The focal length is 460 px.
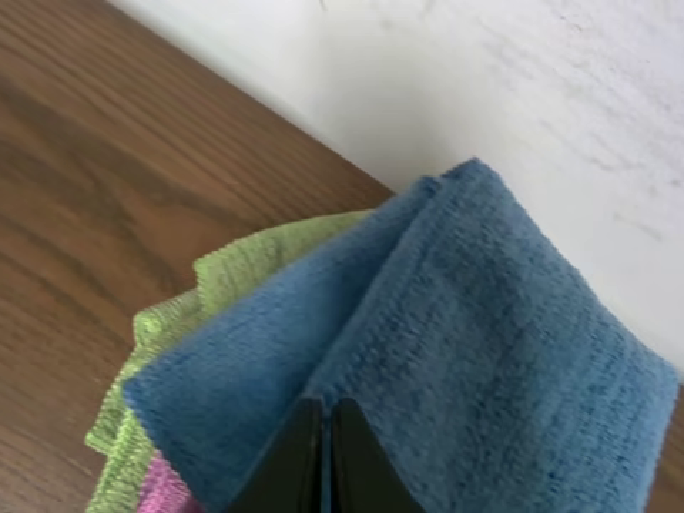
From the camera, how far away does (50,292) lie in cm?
20.8

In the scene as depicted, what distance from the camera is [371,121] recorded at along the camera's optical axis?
299 mm

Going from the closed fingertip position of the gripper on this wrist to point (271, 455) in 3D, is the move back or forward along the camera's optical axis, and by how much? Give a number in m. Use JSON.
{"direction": "back", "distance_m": 0.027}

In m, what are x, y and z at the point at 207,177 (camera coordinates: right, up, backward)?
(-0.075, 0.044, -0.254)

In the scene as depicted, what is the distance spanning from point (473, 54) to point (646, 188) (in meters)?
0.120

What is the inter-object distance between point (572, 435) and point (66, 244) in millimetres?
225

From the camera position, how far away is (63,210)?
0.730ft

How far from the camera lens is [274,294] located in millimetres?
139

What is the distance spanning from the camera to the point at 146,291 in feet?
0.730

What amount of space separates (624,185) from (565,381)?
16.3 cm

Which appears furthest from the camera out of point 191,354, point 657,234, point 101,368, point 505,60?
point 657,234

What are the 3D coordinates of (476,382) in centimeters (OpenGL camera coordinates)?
(4.0, -3.8, -14.1)

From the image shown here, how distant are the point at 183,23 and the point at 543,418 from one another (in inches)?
11.60

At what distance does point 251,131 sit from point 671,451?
1.065 feet

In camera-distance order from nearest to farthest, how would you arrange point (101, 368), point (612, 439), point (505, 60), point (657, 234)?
point (612, 439), point (101, 368), point (505, 60), point (657, 234)

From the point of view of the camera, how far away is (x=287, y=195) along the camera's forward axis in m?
0.266

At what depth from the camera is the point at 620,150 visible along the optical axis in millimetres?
247

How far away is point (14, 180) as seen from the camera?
22.0 cm

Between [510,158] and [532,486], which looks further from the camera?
[510,158]

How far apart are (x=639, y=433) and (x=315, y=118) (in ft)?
0.785

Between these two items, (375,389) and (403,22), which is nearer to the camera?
(375,389)

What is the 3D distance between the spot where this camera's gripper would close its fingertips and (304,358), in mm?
38

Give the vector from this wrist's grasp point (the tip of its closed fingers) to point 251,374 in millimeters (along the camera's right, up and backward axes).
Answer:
(-20, 2, -31)

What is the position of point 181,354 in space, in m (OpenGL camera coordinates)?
(-0.044, -0.027, -0.124)

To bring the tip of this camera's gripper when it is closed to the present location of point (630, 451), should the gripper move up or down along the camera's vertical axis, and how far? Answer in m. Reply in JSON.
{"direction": "down", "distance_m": 0.027}

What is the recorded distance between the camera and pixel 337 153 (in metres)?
0.307

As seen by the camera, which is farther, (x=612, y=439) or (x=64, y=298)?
(x=64, y=298)
